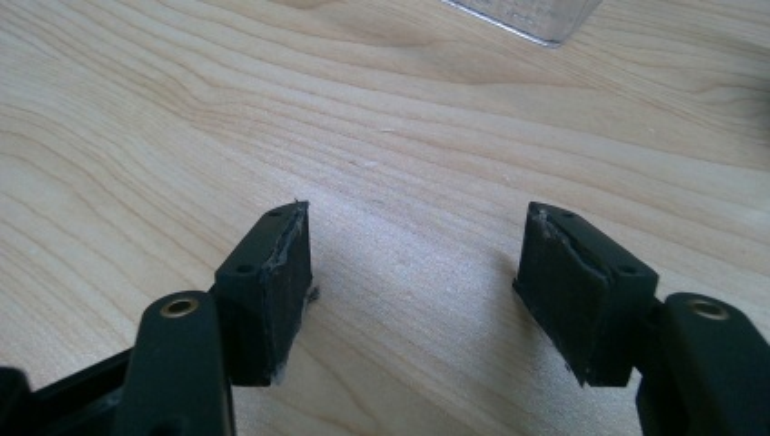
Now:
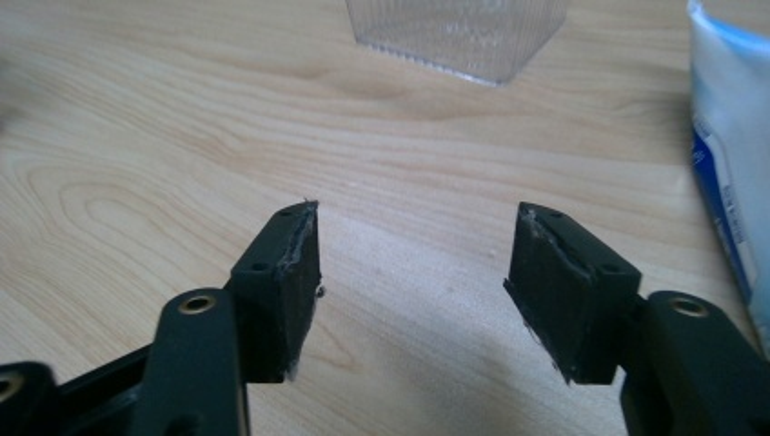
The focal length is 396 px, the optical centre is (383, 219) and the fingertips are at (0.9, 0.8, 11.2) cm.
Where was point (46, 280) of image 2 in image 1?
out of view
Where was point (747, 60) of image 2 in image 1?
out of view
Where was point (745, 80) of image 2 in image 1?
out of view
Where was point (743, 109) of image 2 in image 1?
out of view
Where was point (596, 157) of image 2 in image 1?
[678, 153]
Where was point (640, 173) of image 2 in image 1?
[733, 180]
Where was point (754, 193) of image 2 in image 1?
out of view
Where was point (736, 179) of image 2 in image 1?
out of view
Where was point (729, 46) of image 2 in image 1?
out of view
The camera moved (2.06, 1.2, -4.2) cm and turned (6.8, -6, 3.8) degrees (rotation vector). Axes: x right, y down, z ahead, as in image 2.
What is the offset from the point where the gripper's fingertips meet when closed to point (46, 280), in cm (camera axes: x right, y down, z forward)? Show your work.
Match in image 1: out of view, so can't triangulate
Depth by eye ≈ 15.9 cm
Right of the camera ≈ -13.7 cm
Down from the camera ≈ 2.5 cm
Offset = (right, down, depth) − fingertips = (-13.7, 2.5, 15.9) − (0.9, 0.8, 11.2) = (-14.6, 1.7, 4.7) cm
Between the fingers? no
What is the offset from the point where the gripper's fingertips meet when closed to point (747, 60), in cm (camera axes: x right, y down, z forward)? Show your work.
Match in image 1: out of view, so can't triangulate
Depth by eye ≈ 13.2 cm
Right of the camera = (x − centre x) × depth / focal length = (747 − 383) × 13.2 / 396 = 12.1 cm
Down from the camera = (y − centre y) × depth / focal length = (60 − 219) × 13.2 / 396 = -5.3 cm
Offset = (right, down, depth) − fingertips = (12.1, -5.3, 13.2) − (0.9, 0.8, 11.2) = (11.2, -6.1, 2.0) cm
Between the fingers? no
